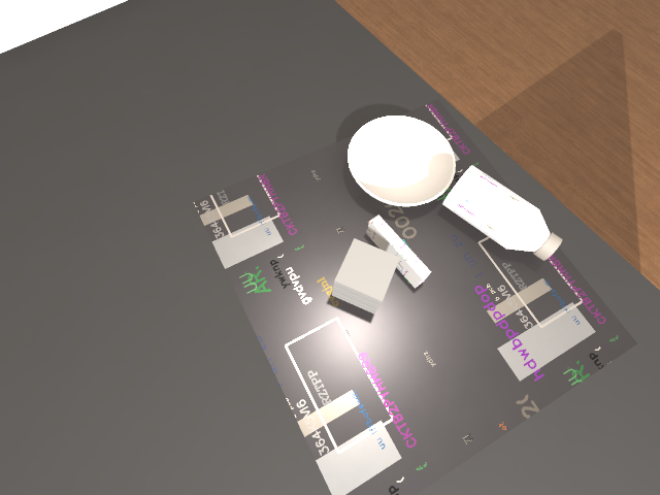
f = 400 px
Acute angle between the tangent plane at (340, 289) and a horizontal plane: 89°
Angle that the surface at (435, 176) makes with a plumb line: 52°
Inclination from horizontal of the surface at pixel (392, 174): 0°
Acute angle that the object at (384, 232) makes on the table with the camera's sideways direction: 52°
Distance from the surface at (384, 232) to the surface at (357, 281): 71 millimetres
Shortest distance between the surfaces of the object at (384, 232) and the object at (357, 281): 10 millimetres
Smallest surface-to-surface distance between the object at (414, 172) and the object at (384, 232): 19 millimetres
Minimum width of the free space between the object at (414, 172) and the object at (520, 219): 6 millimetres
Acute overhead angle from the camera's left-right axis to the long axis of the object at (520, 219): 40°
